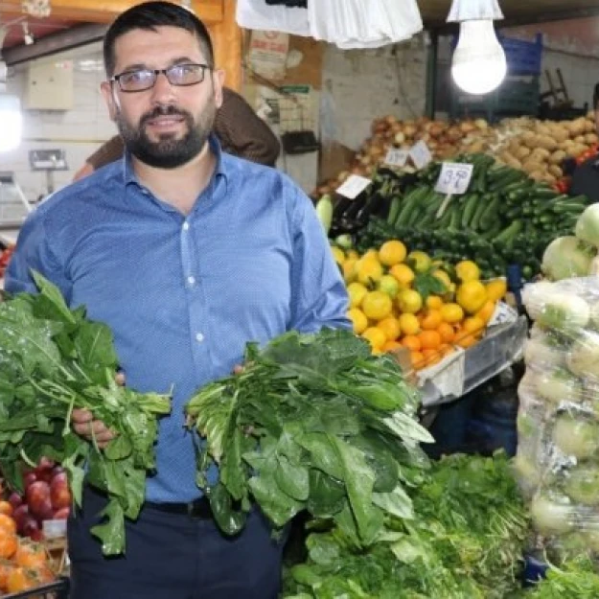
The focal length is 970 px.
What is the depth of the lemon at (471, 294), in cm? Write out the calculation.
Edges: (471, 280), (471, 313)
Real size ≈ 15.8 cm
Apparent size = 313 - 280 = 33 px
Depth = focal length · real size / apparent size = 970 · 15.8 / 33 = 464.4 cm
